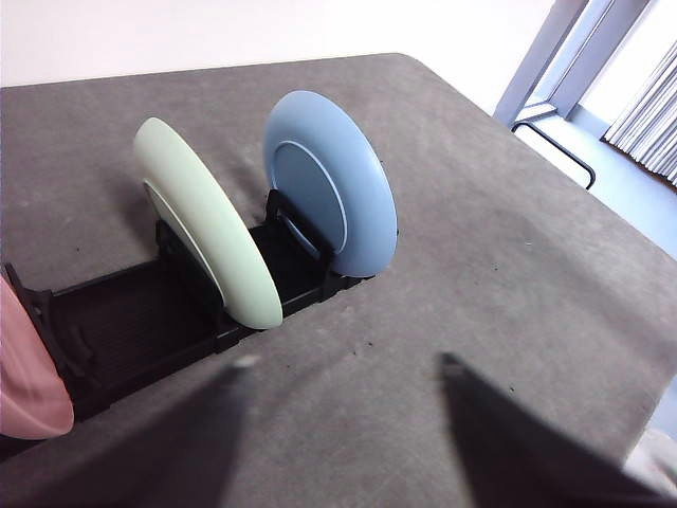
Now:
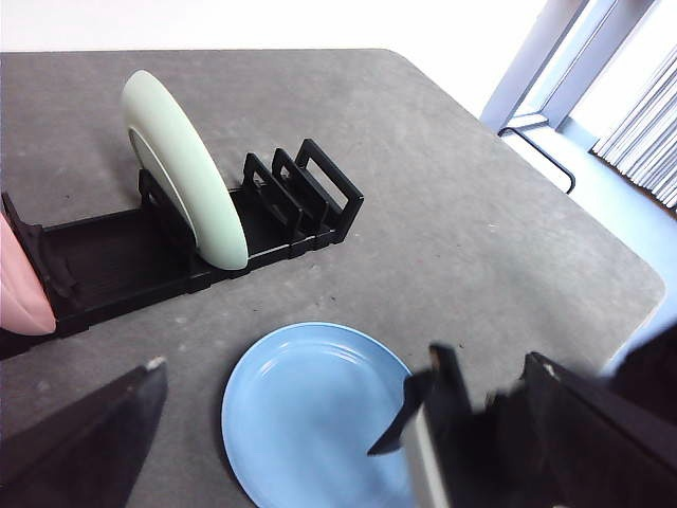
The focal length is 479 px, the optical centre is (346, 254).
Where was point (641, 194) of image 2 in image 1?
[657, 181]
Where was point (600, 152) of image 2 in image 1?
[612, 140]
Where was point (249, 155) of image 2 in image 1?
[271, 191]
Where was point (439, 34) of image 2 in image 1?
[452, 33]
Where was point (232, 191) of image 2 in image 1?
[253, 228]
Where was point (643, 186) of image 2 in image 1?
[658, 173]
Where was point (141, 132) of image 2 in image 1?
[157, 188]
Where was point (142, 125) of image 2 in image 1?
[157, 179]
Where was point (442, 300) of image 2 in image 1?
[486, 335]
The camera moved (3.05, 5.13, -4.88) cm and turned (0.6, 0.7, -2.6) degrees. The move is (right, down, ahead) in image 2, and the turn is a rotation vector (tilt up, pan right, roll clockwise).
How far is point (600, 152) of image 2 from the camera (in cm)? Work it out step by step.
Same point in image 1: (612, 140)
Lens distortion: small
Without the rotation = (612, 140) rotated by (-0.6, -0.7, 2.6) degrees = (609, 158)
Parallax in x = 609 - 600 = 9 px, too small to triangulate
Depth by eye ≈ 337.7 cm
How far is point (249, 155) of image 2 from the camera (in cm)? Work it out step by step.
Same point in image 1: (271, 191)
Lens distortion: small
Without the rotation = (271, 191) rotated by (-0.6, -0.7, 2.6) degrees = (268, 193)
Parallax in y = 193 - 155 = 38 px
Pixels from centre = 193 - 254 = -61 px
Depth = (focal length × move down - pixels from centre × move ahead) / parallax = (479 × 5.13 - (-61) × (-4.88)) / 38 = (2457.27 - 297.68) / 38 = 2159.59 / 38 = 56.8 cm
